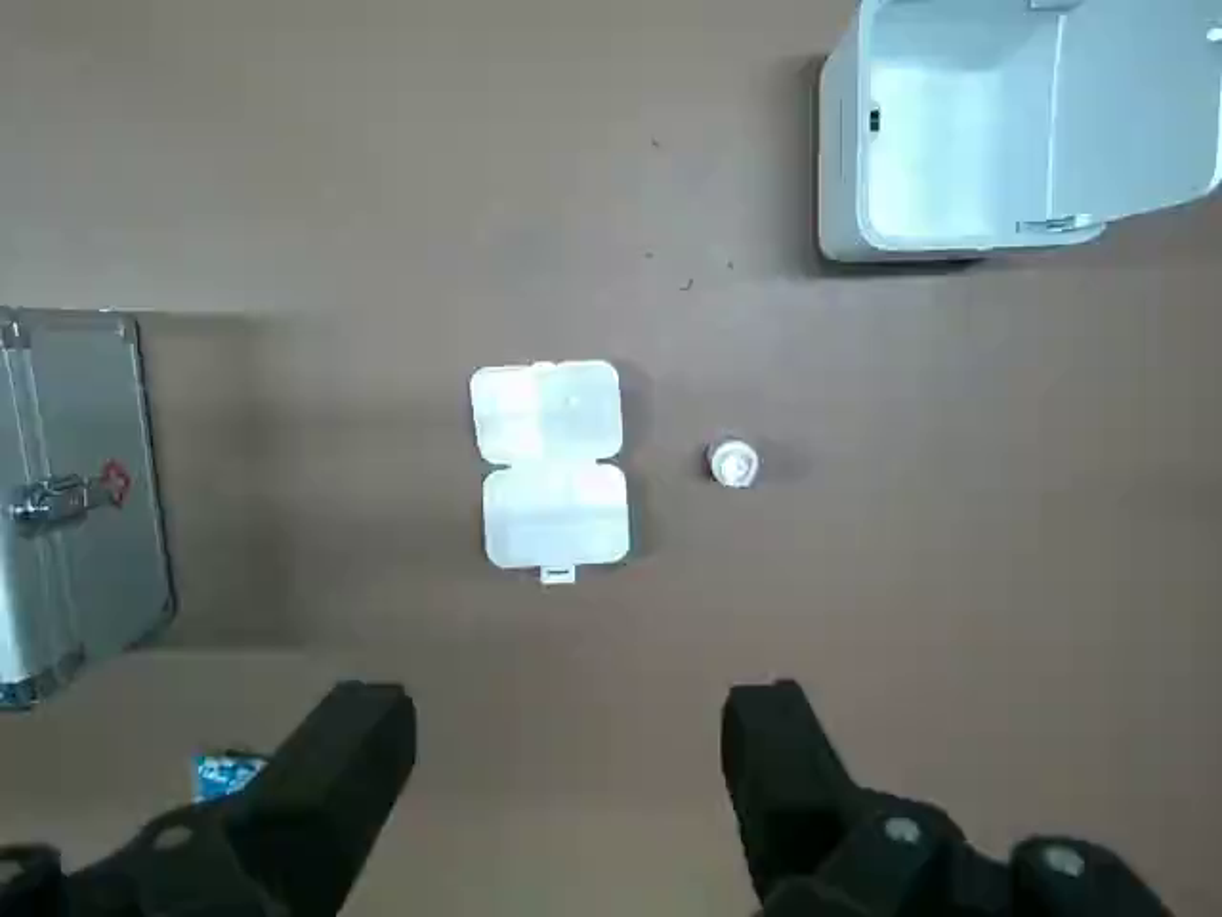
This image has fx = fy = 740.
Width-wise, the white medicine box seen at (548, 419) comes in at 100 mm.
The physical length of the white medicine box seen at (548, 419) comes to roughly 163 mm.
The silver first-aid case sits 499 mm from the camera.
From the white medicine box seen at (548, 419) to the silver first-aid case seen at (86, 591) it is 337 mm.
